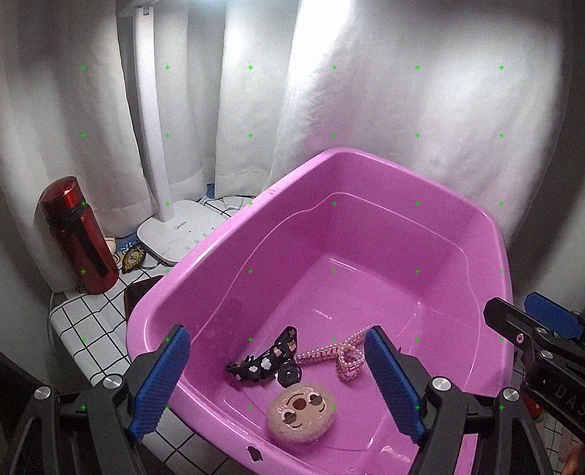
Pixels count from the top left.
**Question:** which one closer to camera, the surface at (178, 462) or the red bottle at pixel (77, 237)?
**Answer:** Looks like the surface at (178, 462).

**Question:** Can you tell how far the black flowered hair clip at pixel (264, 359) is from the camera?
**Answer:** Roughly 28.2 centimetres from the viewpoint.

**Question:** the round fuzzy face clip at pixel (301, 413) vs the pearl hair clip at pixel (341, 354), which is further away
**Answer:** It would be the pearl hair clip.

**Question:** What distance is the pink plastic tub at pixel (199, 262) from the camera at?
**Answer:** Roughly 18.0 centimetres from the viewpoint.

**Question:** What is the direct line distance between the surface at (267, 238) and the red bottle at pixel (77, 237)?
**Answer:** 26.2 centimetres or so.

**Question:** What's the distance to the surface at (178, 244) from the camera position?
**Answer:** Roughly 42.6 centimetres.

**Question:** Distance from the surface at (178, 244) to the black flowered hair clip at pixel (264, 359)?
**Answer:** Roughly 25.2 centimetres.

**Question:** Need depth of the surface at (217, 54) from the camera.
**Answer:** It's roughly 39.5 centimetres from the lens.

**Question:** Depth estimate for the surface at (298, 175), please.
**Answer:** 28.2 centimetres, roughly.

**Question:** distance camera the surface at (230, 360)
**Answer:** 27.9 centimetres from the camera.

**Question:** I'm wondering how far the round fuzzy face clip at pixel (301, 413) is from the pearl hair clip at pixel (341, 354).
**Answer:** The distance is about 9.1 centimetres.

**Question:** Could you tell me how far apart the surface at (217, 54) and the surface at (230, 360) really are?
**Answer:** It's about 49.6 centimetres.

